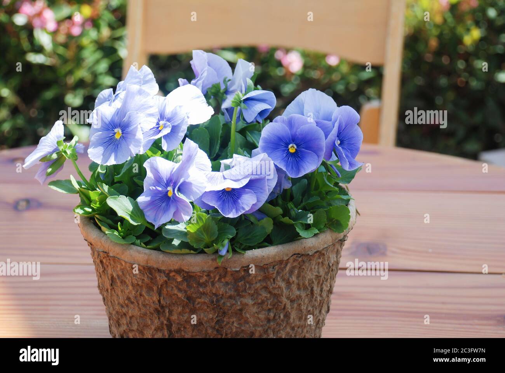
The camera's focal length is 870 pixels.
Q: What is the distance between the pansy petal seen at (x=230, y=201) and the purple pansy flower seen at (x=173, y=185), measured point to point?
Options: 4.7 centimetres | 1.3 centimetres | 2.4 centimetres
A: 4.7 centimetres
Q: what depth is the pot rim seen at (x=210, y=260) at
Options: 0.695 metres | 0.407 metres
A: 0.695 metres
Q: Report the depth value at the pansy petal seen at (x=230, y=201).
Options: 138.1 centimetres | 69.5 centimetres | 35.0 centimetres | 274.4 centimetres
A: 69.5 centimetres
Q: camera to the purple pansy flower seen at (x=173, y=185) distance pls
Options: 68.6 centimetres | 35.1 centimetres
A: 68.6 centimetres
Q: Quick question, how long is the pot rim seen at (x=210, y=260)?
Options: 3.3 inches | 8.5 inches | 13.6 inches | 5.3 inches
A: 8.5 inches
